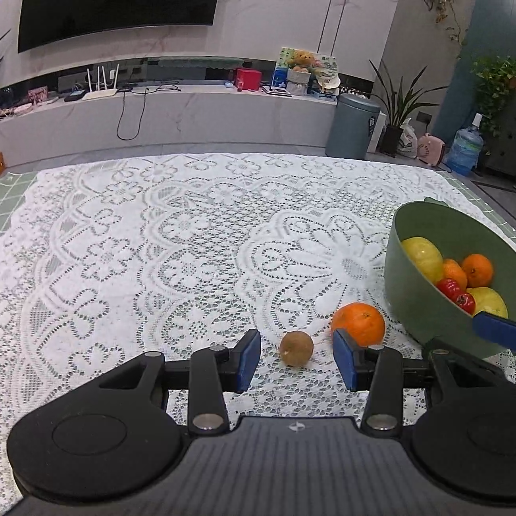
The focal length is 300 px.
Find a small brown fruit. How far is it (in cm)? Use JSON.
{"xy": [296, 348], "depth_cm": 22.0}
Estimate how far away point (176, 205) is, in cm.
35.5
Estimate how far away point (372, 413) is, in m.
0.06
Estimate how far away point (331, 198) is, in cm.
44.5
